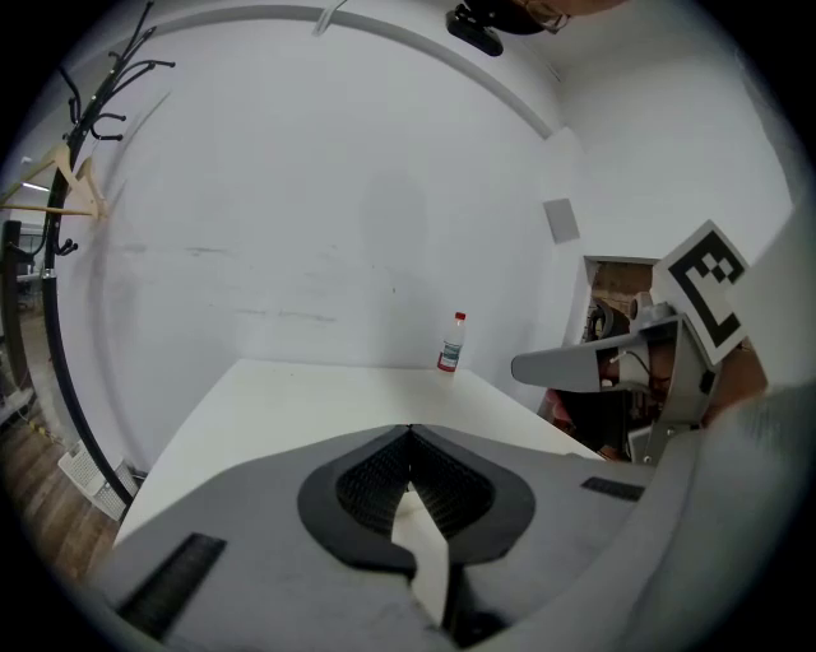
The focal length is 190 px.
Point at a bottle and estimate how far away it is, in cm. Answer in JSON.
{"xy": [454, 338], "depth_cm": 59.6}
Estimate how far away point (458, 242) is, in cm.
64.8
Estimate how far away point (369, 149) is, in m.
0.466
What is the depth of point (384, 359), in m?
0.629
